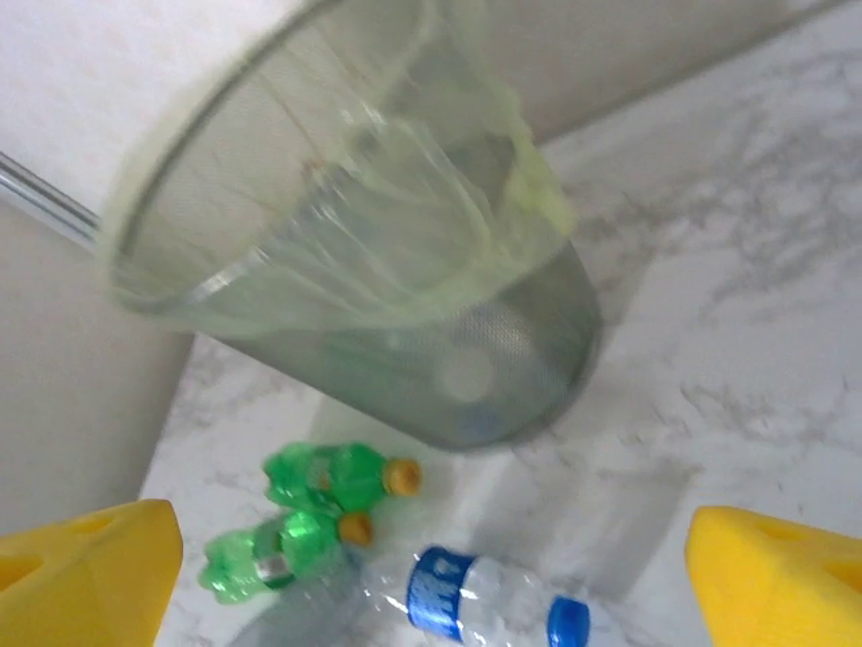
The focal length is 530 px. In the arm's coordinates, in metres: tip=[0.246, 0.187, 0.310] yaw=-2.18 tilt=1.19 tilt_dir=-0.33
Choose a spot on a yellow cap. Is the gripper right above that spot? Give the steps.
Yellow cap: at (402, 475)
Going straight down, the gripper lands: below the image
Offset right in the image ≈ -0.198 m
Offset up in the image ≈ 0.146 m
Image right, in the arm's axes = (cos(yaw), sin(yaw)) = (cos(-2.18), sin(-2.18)) = (-0.572, -0.820)
Image up, in the arm's axes = (-sin(yaw), cos(yaw)) = (0.820, -0.572)
Move = offset right * image right + offset up * image up = -0.198 * (-0.572, -0.820) + 0.146 * (0.820, -0.572) = (0.233, 0.079) m
Goal = tip + move = (0.246, 0.187) + (0.233, 0.079) = (0.479, 0.266) m
Distance to move = sqrt(0.233^2 + 0.079^2) = 0.246 m
Lined up (within 0.02 m)? 0.246 >= 0.02, so no
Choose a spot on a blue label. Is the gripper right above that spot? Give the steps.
Blue label: at (438, 576)
Going straight down, the gripper lands: below the image
Offset right in the image ≈ -0.156 m
Offset up in the image ≈ 0.061 m
Image right, in the arm's axes = (cos(yaw), sin(yaw)) = (cos(-2.18), sin(-2.18)) = (-0.572, -0.820)
Image up, in the arm's axes = (-sin(yaw), cos(yaw)) = (0.820, -0.572)
Move = offset right * image right + offset up * image up = -0.156 * (-0.572, -0.820) + 0.061 * (0.820, -0.572) = (0.139, 0.093) m
Goal = tip + move = (0.246, 0.187) + (0.139, 0.093) = (0.385, 0.280) m
Distance to move = sqrt(0.139^2 + 0.093^2) = 0.167 m
Lined up (within 0.02 m)? 0.167 >= 0.02, so no
